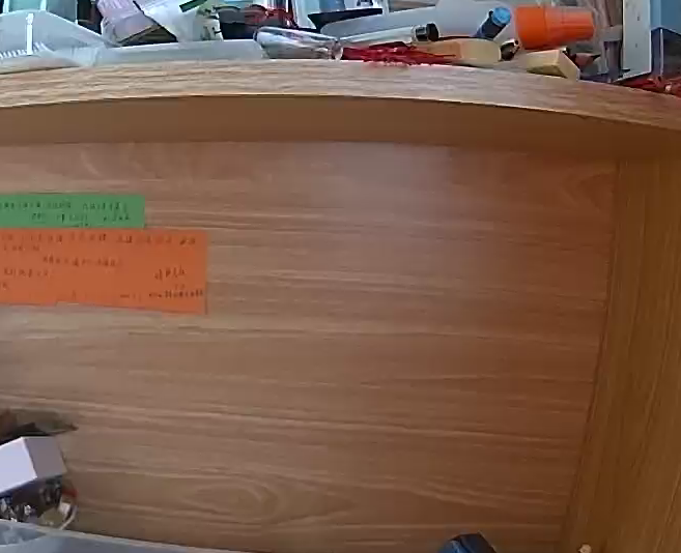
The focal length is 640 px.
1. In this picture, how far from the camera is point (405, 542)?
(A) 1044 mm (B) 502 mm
(B)
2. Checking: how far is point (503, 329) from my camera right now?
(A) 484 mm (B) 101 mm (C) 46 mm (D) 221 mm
(A)
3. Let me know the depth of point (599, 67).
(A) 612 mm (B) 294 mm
(B)
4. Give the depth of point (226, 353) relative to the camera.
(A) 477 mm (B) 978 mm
(A)
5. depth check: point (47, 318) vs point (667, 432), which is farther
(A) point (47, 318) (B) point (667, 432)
(A)
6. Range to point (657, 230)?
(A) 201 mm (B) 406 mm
(B)
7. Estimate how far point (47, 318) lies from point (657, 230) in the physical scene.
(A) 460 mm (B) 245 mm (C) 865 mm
(A)
